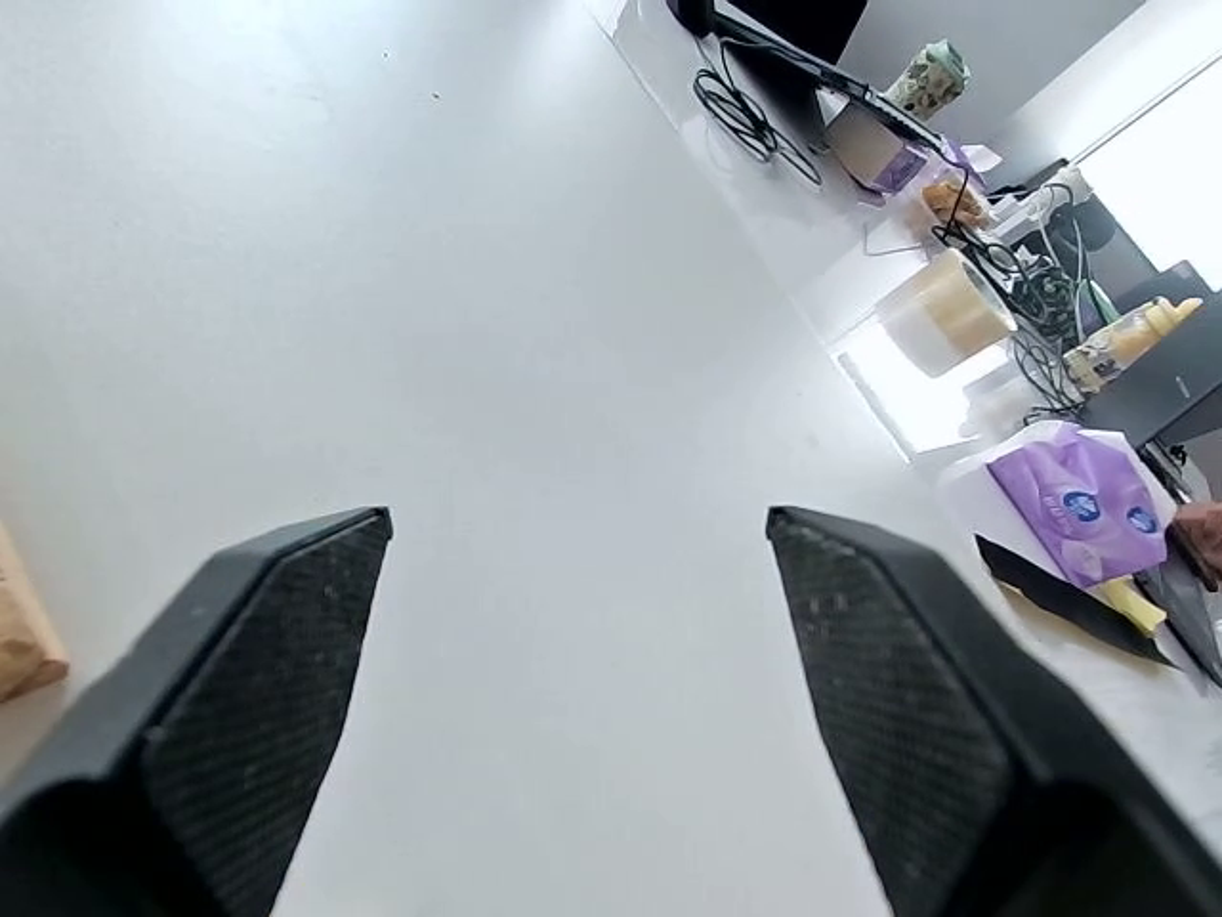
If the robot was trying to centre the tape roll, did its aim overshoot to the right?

no

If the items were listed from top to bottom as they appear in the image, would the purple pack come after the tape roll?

yes

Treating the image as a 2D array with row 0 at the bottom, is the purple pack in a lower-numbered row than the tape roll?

yes

